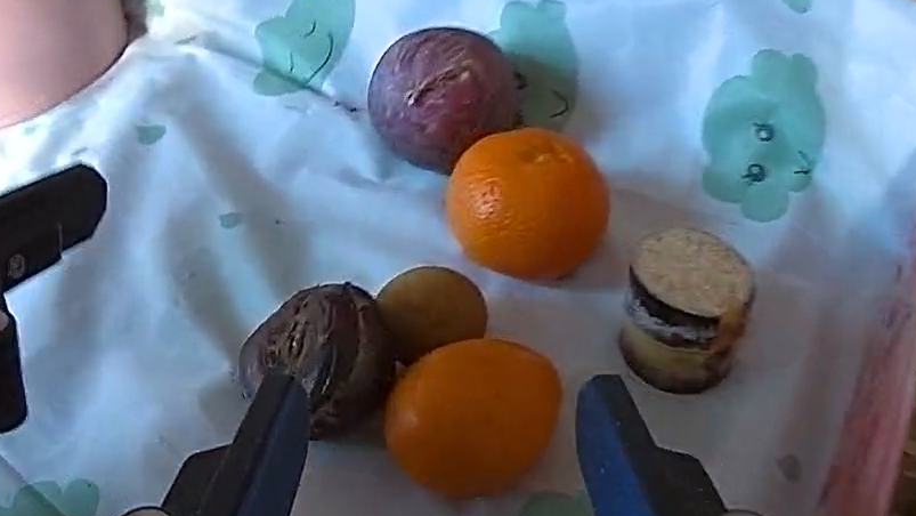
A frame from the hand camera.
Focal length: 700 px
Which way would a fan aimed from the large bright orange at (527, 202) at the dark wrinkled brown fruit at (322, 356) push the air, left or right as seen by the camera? left
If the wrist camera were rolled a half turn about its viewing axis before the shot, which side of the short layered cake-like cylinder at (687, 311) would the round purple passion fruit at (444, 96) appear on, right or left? right
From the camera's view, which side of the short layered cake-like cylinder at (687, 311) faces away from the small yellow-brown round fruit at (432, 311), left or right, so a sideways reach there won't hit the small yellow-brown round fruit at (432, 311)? right
